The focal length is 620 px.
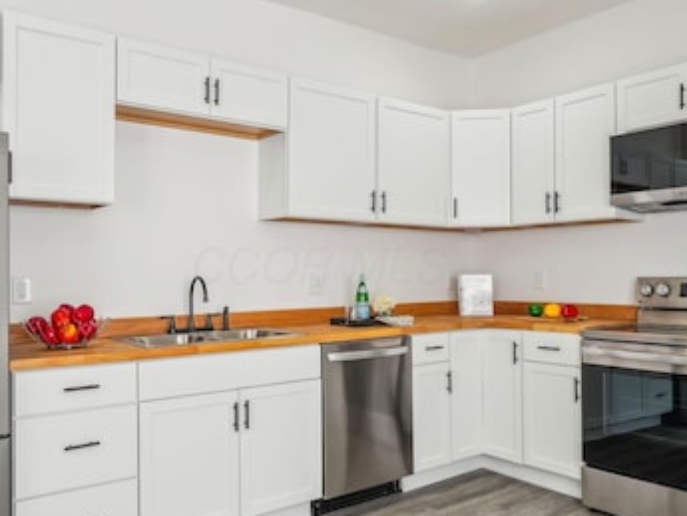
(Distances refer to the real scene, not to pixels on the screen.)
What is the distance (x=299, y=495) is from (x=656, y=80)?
290 centimetres

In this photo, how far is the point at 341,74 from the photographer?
4147 mm

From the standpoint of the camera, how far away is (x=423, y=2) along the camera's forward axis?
12.6 ft

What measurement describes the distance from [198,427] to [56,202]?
120 centimetres

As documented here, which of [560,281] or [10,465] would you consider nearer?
[10,465]

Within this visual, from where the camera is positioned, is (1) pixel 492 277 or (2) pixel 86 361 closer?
(2) pixel 86 361

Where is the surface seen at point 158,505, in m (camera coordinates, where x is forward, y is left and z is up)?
(2.65, 0.80, -1.06)

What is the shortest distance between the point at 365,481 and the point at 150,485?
4.02 feet

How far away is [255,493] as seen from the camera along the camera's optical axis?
297cm

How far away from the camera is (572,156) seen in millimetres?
3867

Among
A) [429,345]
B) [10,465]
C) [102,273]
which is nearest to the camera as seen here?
[10,465]

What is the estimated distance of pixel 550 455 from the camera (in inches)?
142

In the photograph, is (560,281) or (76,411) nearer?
(76,411)

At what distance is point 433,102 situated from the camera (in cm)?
471

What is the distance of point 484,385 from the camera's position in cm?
395

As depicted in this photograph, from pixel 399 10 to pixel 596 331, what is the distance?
227cm

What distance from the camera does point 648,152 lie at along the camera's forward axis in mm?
3415

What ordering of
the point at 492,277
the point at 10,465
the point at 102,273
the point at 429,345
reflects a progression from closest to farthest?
the point at 10,465 < the point at 102,273 < the point at 429,345 < the point at 492,277

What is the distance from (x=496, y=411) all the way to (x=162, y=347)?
2180 mm

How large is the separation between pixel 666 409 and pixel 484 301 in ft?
5.24

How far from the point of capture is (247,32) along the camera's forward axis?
3709 millimetres

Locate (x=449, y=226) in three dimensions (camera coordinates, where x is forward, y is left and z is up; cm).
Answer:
(432, -72, 22)

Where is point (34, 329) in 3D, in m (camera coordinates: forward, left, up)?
(2.64, 1.33, -0.31)
